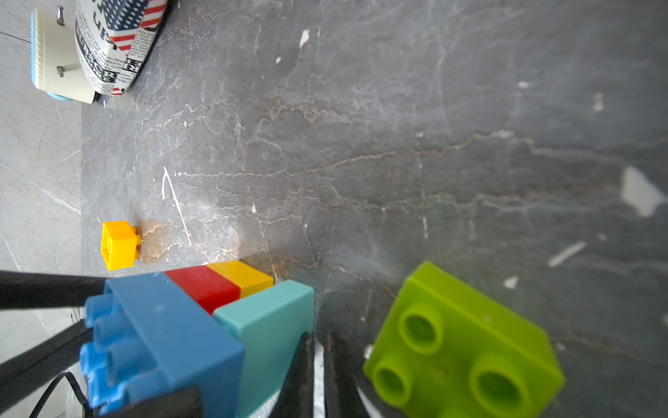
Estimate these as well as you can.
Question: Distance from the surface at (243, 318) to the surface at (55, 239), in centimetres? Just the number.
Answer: 61.0

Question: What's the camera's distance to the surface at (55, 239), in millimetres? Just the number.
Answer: 447

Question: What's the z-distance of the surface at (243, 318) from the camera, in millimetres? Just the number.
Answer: 76

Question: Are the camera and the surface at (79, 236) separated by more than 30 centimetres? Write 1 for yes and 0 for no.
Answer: 1

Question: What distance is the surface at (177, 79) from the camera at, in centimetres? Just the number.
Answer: 16.9

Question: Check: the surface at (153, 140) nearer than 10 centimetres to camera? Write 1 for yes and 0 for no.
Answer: 0

